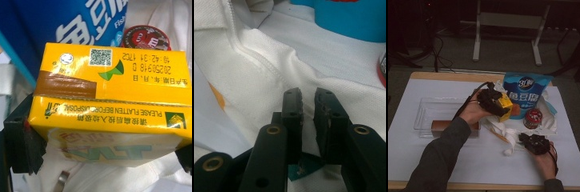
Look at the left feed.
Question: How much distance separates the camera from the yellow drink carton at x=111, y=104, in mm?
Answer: It's about 73 mm away.

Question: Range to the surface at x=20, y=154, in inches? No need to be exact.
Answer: About 3 in from the camera.

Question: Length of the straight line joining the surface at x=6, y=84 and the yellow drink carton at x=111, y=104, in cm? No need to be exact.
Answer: Around 9 cm.

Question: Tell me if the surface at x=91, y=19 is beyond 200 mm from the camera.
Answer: No.

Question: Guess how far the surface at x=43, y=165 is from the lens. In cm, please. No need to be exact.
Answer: The camera is 17 cm from the surface at x=43, y=165.

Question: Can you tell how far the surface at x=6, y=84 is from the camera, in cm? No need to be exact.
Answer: It's roughly 13 cm from the lens.

